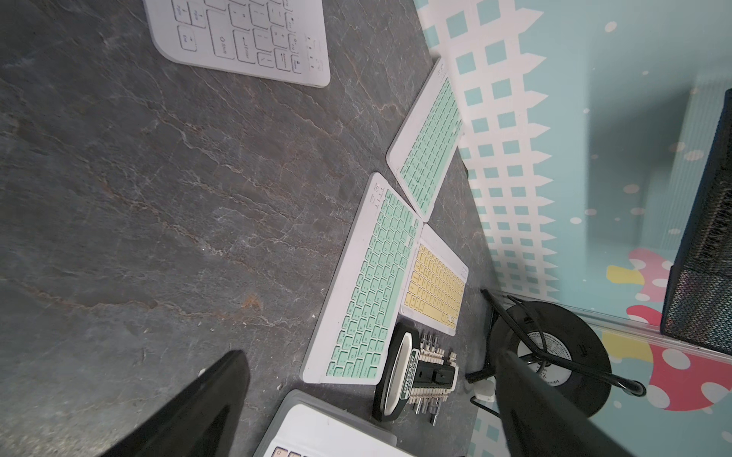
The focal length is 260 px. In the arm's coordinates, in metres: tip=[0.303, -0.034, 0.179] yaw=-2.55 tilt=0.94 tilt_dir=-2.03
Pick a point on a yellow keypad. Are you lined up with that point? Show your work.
Yellow keypad: at (435, 289)
Where the gripper would land if it went straight down: (209, 283)
Offset right in the picture ~ 0.379 m
Offset up in the picture ~ -0.093 m
Picture right, in the arm's axes = (cos(yaw), sin(yaw)) = (cos(-2.55), sin(-2.55)) = (-0.830, -0.558)
Picture up, in the arm's axes = (-sin(yaw), cos(yaw)) = (0.558, -0.830)
Move = offset right * picture right + offset up * picture up = 0.379 * (-0.830, -0.558) + (-0.093) * (0.558, -0.830) = (-0.366, -0.134) m
Target = tip + move = (0.303, -0.034) + (-0.366, -0.134) = (-0.063, -0.168) m
Length of the move = sqrt((-0.366)**2 + (-0.134)**2) = 0.390 m
Lined up (within 0.02 m)? 0.390 >= 0.02, so no
